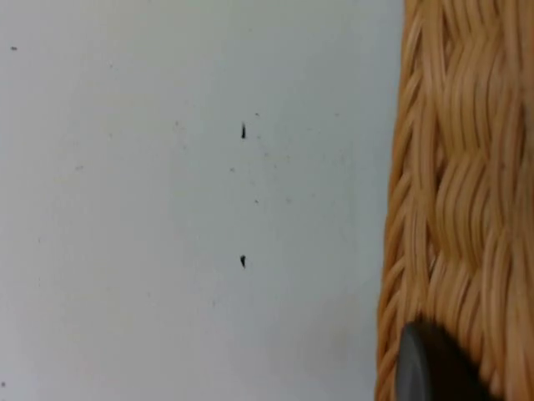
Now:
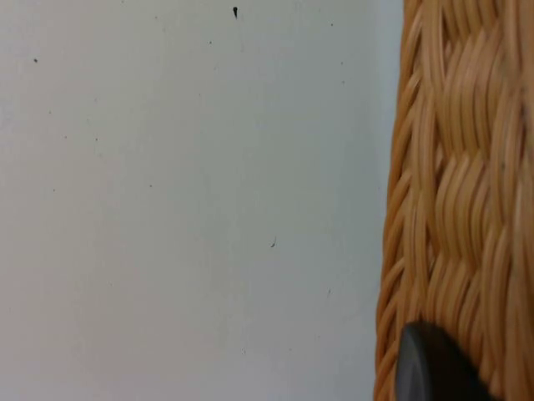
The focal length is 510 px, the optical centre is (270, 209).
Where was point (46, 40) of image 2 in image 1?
[17, 352]
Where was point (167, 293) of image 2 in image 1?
out of view
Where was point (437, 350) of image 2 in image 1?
on the gripper
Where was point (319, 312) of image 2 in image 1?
out of view
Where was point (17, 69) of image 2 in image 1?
out of view
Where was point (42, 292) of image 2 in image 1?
out of view
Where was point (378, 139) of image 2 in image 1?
hidden
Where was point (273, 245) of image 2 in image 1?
out of view
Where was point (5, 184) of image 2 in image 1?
out of view
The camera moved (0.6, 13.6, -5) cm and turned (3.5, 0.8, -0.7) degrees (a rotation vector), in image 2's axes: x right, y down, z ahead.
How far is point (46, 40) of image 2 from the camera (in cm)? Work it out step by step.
Match in image 1: (17, 352)
Lens distortion: small
Corrected for the turn = (17, 352) rotated by (-3.5, -0.8, 0.7) degrees = (1, 384)
Disparity in y = 384 − 40 = 344 px
Pixels from centre = 384 − 209 = 175 px
Depth = (focal length × move down − pixels from centre × move ahead) / disparity = (510 × 13.6 − 175 × (-5)) / 344 = (6936 − (-875)) / 344 = 7811 / 344 = 22.7 cm
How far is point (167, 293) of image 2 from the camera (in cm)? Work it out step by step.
Match in image 1: out of view, so can't triangulate
Estimated depth ≈ 25.5 cm
